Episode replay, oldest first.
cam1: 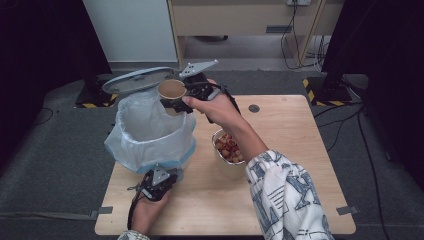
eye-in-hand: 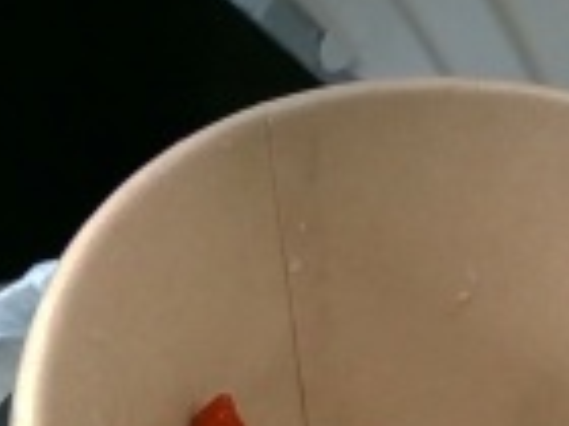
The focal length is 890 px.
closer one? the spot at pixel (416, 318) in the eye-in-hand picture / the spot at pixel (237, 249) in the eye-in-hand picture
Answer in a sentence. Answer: It looks like the spot at pixel (237, 249) in the eye-in-hand picture is nearer.
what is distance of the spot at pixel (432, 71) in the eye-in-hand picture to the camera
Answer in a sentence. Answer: I'd estimate 22.7 cm.
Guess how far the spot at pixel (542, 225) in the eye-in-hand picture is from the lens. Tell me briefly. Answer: 11.0 cm.
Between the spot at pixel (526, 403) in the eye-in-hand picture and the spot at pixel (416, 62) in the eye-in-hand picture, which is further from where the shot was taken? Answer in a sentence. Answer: It's the spot at pixel (416, 62) in the eye-in-hand picture.
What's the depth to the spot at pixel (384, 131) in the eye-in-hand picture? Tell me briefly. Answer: Depth: 10.4 cm.
